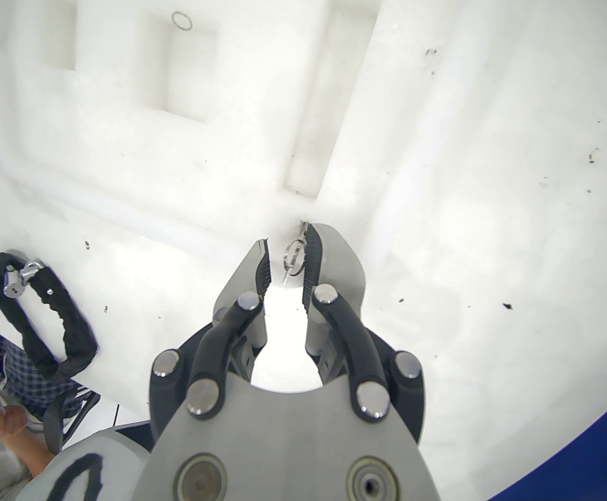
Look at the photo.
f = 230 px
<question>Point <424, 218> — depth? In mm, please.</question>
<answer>approx. 149 mm</answer>
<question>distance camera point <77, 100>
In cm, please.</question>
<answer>approx. 14.0 cm</answer>
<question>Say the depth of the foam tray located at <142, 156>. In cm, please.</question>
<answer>approx. 14.4 cm</answer>
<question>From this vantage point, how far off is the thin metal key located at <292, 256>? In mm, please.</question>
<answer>approx. 141 mm</answer>
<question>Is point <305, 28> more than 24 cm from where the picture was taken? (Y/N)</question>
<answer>N</answer>
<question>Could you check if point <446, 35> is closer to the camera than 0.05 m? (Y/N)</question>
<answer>N</answer>
